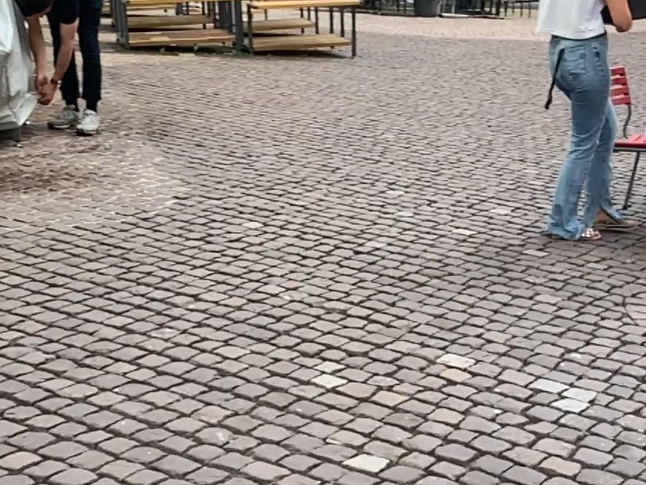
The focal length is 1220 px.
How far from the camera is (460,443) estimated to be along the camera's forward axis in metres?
3.48

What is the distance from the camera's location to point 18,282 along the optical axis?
15.8 feet

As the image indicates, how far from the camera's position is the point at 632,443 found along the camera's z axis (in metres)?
3.53

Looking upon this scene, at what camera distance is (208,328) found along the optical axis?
437cm

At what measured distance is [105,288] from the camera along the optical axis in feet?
15.7

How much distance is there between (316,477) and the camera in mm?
3195

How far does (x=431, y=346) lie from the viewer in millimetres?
4317
